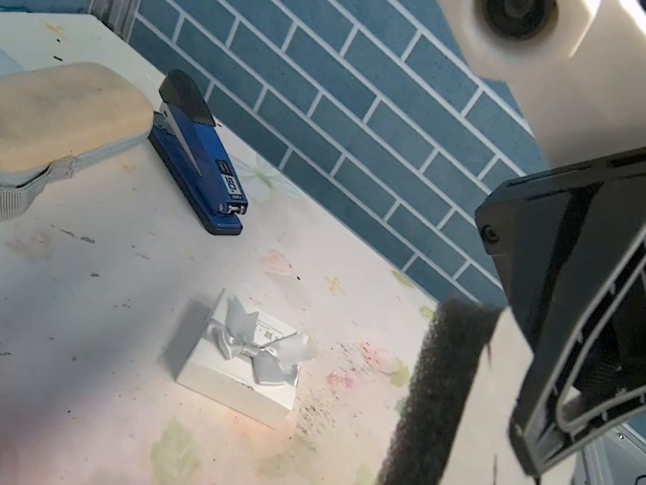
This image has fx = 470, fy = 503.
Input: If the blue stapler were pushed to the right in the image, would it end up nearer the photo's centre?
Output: Yes.
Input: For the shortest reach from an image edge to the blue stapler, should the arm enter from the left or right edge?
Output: Left.
